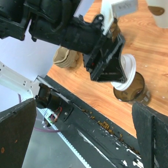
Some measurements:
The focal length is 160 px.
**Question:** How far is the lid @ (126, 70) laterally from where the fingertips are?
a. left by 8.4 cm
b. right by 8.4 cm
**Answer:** b.

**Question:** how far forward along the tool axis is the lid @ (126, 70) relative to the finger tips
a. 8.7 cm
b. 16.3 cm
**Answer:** b.

